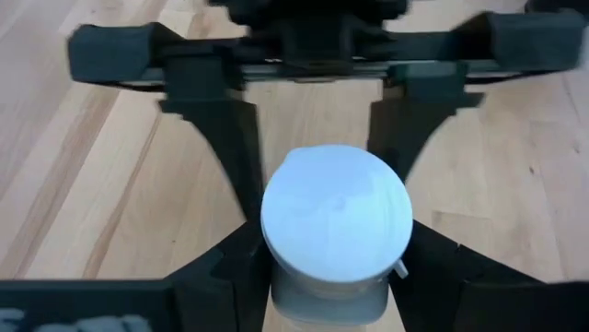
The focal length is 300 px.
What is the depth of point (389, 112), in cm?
12.5
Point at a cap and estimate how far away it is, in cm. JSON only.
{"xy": [336, 212], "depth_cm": 7.6}
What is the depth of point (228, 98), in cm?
11.2
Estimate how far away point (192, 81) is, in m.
0.110
